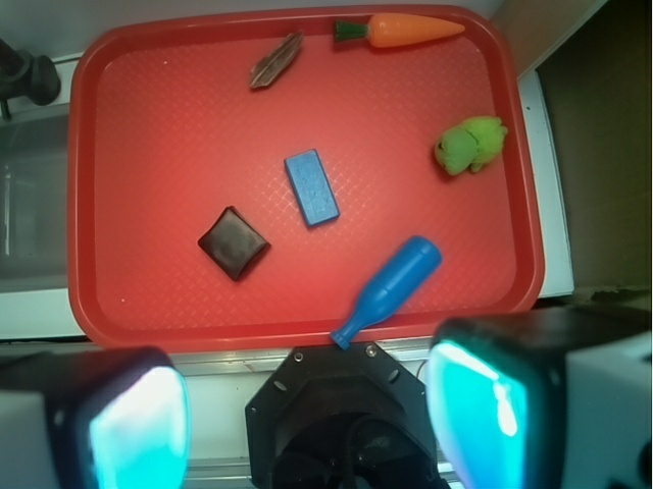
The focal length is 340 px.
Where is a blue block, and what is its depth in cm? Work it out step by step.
Location: (311, 186)
Edges: (299, 155), (324, 221)
Size in the image = √((324 − 299)² + (221 − 155)²) = 71 px
Actual size ≈ 6.8 cm
Distance = focal length × actual size / size in the image = 340 × 6.8 / 71 = 32.6 cm
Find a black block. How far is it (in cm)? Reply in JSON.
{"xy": [234, 242], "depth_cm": 31.2}
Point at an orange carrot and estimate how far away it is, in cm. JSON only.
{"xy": [408, 30], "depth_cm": 32.5}
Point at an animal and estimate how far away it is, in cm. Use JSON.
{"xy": [469, 145], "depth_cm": 31.2}
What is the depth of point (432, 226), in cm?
33.0
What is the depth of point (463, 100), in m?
0.342
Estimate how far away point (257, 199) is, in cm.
33.1
